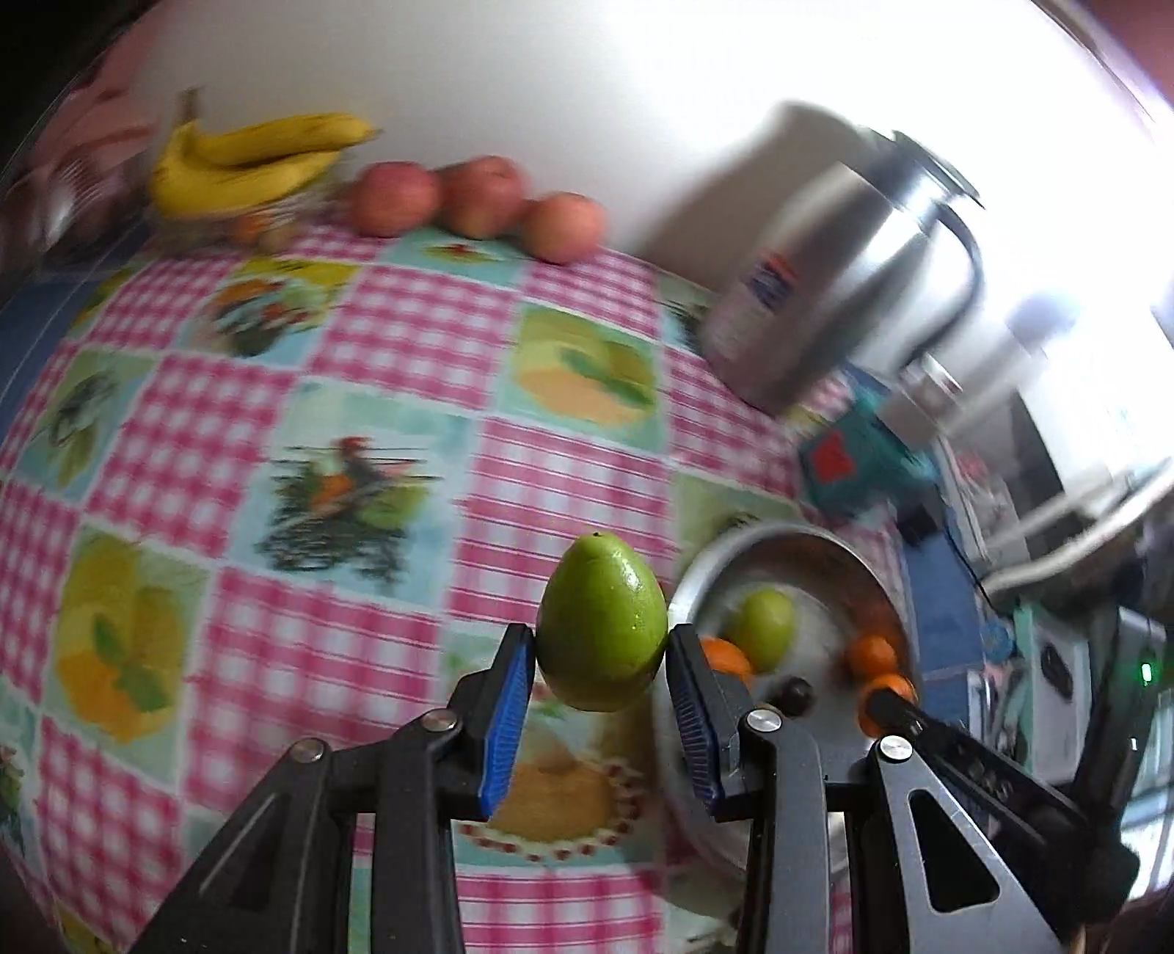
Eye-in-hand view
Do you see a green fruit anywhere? yes
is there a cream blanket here no
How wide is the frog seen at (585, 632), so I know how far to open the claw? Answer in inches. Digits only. not found
